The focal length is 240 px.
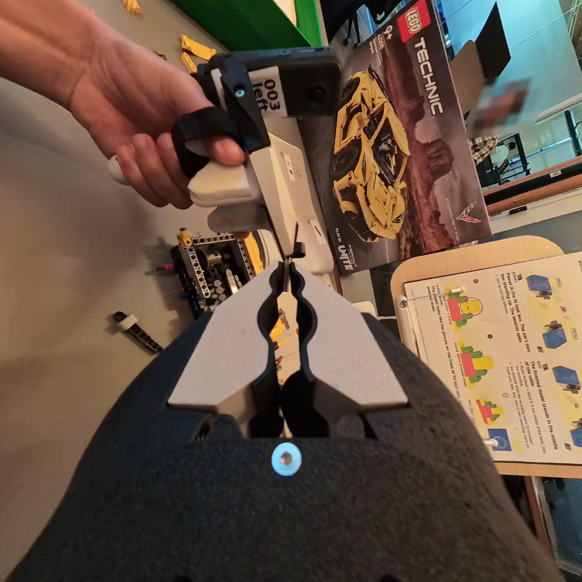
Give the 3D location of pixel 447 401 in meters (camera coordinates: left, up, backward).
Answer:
(-0.041, -0.029, -0.064)

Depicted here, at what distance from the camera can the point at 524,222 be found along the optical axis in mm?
2716

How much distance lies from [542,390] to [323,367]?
0.460 metres

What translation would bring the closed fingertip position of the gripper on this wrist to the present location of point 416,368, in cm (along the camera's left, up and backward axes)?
(-3.8, -3.8, 7.9)

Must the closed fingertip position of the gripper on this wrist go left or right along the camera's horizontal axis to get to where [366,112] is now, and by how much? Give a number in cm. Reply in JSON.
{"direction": "right", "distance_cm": 13.7}

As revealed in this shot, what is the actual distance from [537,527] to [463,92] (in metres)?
2.420

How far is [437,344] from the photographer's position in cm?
39.4

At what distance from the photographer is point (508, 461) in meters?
0.357

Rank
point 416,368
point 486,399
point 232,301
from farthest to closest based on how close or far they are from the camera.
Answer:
point 486,399, point 232,301, point 416,368

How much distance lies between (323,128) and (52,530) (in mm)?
591

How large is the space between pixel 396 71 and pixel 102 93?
0.443 m

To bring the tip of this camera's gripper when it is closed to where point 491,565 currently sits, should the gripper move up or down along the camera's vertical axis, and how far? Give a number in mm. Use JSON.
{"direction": "down", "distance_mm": 57}

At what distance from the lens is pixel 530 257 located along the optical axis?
36.4 cm

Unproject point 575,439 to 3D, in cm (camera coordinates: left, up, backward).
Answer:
(-38.7, -20.2, -33.3)

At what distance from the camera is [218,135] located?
14.4 centimetres

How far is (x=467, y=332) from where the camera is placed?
0.383m

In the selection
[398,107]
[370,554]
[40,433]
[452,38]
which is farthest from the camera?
[452,38]

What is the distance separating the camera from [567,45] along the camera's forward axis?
8.774 feet

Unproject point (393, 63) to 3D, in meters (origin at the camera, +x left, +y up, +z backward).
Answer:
(-0.169, 0.375, -0.403)

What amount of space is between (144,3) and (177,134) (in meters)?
0.341

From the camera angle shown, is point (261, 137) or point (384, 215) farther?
point (384, 215)

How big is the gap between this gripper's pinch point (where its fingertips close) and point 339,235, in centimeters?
39.3

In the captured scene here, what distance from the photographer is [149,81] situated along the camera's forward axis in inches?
6.21

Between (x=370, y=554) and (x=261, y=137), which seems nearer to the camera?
(x=370, y=554)

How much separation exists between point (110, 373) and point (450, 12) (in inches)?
210.60

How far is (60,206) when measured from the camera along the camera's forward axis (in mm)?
213

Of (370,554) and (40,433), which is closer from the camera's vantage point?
(370,554)
